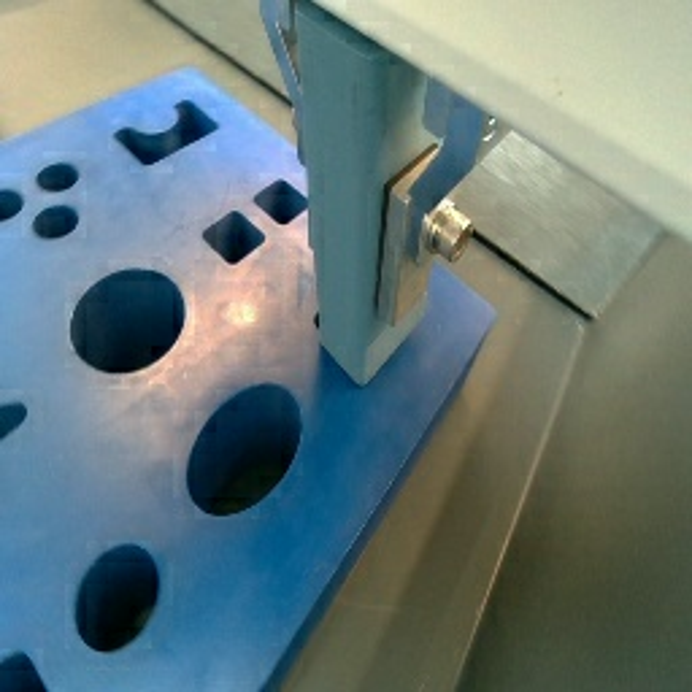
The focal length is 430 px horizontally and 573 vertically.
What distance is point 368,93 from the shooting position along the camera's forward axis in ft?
0.331

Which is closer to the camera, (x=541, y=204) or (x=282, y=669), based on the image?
(x=282, y=669)

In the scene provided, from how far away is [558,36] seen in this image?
0.216 ft

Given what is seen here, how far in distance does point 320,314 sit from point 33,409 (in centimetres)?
10.4

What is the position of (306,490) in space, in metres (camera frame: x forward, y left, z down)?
(0.145, 0.011, 0.036)

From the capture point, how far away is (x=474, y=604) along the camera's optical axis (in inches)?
7.19

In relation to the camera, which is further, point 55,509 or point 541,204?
point 541,204

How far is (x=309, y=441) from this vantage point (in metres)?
0.154

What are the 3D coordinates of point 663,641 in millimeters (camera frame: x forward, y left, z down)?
(111, -86, 58)

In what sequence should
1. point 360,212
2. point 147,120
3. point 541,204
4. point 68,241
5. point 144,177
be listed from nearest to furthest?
point 360,212
point 68,241
point 144,177
point 147,120
point 541,204

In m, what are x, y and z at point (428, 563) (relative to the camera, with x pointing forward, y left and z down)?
(0.188, -0.040, 0.072)

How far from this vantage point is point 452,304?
0.199 meters

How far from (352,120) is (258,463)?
0.420 feet

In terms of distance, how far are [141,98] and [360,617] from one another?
24.2 centimetres

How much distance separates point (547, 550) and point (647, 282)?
14.8 cm

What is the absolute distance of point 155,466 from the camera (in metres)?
0.142

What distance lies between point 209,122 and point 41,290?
0.122m

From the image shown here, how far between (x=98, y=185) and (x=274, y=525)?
15.7 centimetres

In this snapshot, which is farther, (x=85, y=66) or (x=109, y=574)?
(x=85, y=66)

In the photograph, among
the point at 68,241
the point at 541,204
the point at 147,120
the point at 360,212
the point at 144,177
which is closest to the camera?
the point at 360,212

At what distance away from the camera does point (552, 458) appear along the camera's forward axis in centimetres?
21.4

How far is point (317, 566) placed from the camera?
0.437 feet

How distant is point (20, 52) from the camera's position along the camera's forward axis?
13.72 inches
